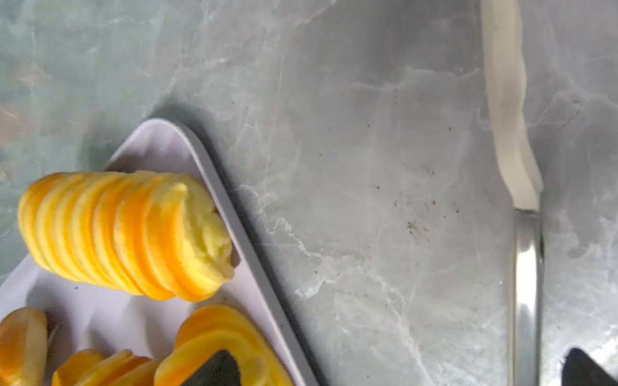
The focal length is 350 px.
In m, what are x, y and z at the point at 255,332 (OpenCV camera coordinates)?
(-0.027, 0.074, 0.220)

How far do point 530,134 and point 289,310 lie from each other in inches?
6.09

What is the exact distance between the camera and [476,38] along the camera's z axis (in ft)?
0.417

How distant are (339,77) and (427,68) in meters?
0.044

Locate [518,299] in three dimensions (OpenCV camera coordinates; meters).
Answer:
(0.086, 0.042, 0.133)

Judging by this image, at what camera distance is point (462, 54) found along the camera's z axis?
13.2cm

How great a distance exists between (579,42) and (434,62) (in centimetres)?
5.5

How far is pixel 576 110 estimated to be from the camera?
11.0 centimetres

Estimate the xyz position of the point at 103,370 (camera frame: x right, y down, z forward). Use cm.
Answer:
(-11.4, 9.5, 24.9)

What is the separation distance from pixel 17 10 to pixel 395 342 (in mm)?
371

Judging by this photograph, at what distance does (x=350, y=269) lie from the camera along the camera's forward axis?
182mm

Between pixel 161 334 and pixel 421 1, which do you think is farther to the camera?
pixel 161 334

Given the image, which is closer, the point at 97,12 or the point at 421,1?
the point at 421,1

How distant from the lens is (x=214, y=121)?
0.224m

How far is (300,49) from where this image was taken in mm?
179

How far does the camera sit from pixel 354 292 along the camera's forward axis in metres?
0.183

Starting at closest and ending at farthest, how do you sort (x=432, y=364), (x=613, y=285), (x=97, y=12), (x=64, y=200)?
(x=613, y=285) → (x=432, y=364) → (x=64, y=200) → (x=97, y=12)

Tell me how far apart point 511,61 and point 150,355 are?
0.984ft

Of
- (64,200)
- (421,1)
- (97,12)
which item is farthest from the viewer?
(97,12)

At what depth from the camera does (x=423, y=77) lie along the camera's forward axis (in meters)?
0.143

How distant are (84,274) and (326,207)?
0.152m

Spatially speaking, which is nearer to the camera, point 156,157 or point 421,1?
point 421,1

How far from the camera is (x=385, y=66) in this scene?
153 mm
